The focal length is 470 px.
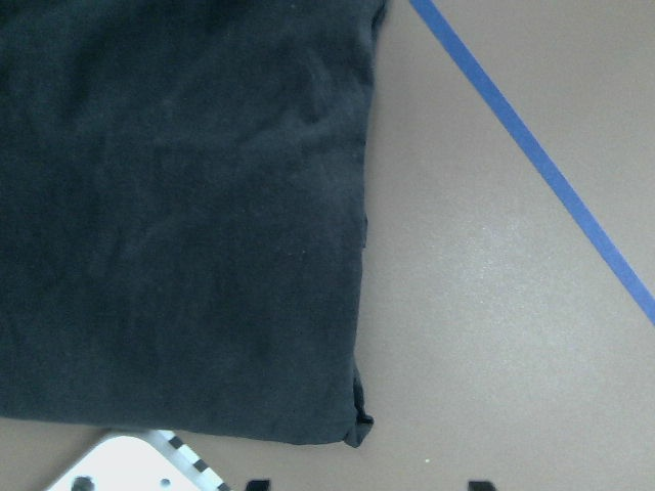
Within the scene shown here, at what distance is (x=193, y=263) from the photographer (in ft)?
0.795

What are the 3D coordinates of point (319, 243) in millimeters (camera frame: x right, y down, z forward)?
(-5, 0, 243)

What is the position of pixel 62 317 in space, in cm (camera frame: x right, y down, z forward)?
(-13.5, 3.7, 23.9)

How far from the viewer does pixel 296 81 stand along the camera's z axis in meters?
0.242

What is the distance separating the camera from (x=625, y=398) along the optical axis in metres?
0.292

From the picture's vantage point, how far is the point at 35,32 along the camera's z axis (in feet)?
0.756

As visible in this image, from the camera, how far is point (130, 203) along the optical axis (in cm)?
24.0

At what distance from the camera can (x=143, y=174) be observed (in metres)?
0.239

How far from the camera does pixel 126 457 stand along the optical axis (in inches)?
10.03

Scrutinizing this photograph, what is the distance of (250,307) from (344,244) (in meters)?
0.058

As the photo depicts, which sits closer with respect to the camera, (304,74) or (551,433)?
(304,74)

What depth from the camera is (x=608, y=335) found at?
287mm

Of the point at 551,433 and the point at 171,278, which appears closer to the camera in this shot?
the point at 171,278

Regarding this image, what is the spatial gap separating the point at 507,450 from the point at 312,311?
0.505 feet

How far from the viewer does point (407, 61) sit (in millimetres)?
259

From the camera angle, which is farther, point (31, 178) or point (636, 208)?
point (636, 208)

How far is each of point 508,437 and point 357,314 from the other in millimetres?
128

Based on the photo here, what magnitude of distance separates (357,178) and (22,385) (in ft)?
0.656

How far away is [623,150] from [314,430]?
0.783ft

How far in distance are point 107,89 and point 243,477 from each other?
8.72 inches

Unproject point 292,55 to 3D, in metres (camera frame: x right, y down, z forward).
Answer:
(-0.019, -0.096, 0.241)
